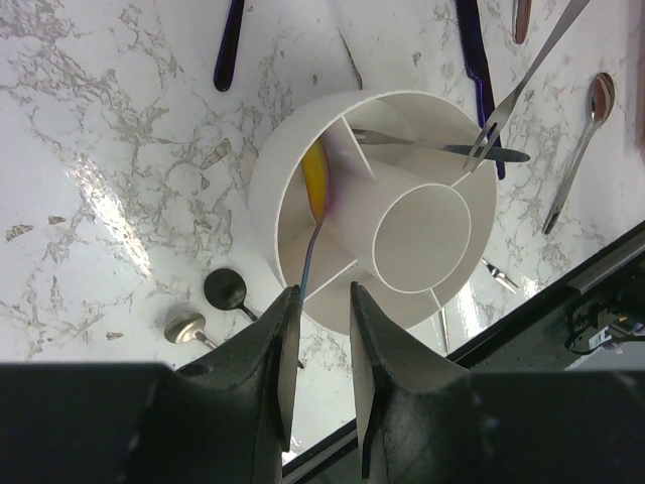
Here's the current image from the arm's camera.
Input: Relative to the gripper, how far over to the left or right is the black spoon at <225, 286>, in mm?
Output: left: 75
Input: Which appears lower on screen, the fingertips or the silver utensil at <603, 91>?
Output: the fingertips
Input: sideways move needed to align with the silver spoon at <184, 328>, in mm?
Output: left: 103
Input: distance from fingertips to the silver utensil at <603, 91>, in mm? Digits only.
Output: 400
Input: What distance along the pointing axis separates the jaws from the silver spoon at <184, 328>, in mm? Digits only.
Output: 55
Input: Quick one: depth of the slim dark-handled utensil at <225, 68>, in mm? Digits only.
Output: 249
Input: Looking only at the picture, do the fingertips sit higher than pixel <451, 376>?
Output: yes
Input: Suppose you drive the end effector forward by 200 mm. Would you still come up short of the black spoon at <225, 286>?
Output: no
